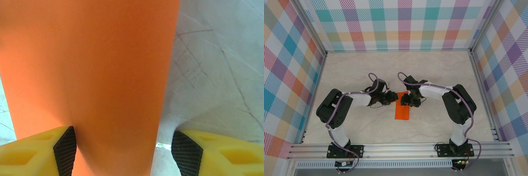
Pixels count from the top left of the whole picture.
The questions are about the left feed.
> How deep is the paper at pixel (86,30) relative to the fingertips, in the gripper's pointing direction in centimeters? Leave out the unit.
0.9
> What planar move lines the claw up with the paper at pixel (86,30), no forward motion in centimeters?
left: 1.7; up: 4.9
